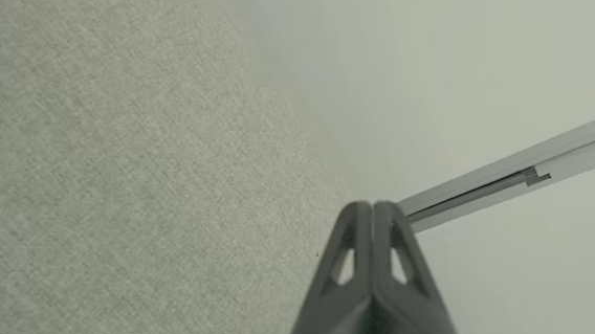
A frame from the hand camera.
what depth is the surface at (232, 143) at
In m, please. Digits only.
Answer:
0.316
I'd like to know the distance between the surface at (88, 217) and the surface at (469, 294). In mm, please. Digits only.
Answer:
740
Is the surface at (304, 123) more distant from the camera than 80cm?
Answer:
no
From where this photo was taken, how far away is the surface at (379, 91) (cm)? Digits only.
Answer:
70.9
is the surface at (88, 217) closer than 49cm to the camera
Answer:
yes
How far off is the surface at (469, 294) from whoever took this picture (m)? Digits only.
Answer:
0.826
